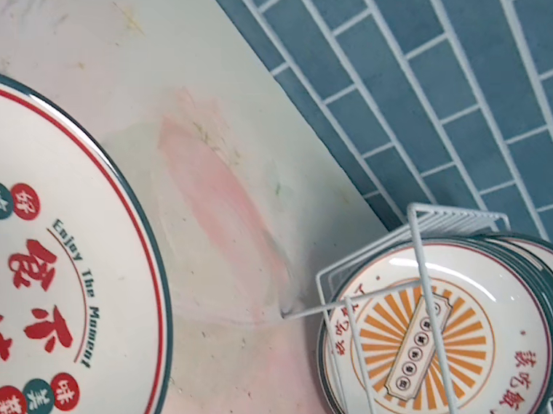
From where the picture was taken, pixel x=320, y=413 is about 45 cm away.
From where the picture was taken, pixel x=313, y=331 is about 48 cm away.
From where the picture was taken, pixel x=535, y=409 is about 46 cm away.
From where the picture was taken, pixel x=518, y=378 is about 46 cm away.
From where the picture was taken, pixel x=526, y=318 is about 47 cm away.
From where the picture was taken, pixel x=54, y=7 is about 32 cm away.
